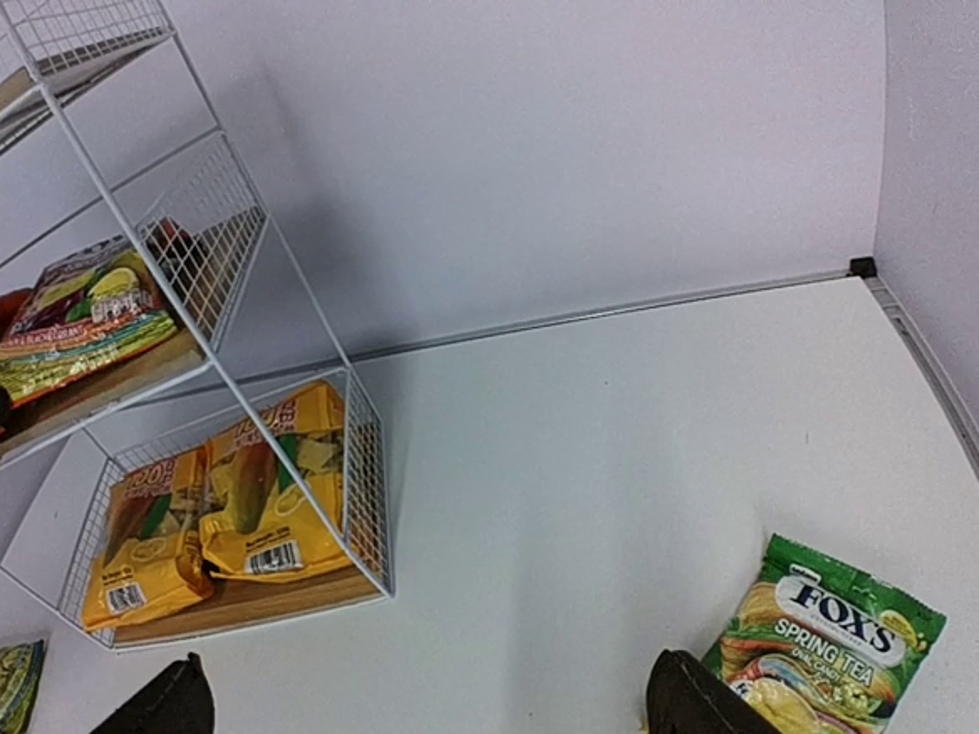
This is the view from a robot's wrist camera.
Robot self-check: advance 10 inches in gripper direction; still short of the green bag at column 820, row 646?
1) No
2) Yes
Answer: 1
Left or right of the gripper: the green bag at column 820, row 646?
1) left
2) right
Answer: 2
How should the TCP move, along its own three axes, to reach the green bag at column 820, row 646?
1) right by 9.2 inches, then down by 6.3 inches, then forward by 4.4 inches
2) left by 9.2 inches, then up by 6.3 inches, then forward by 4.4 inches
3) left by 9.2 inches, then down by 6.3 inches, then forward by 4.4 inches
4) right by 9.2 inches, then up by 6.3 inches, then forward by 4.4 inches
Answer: 1
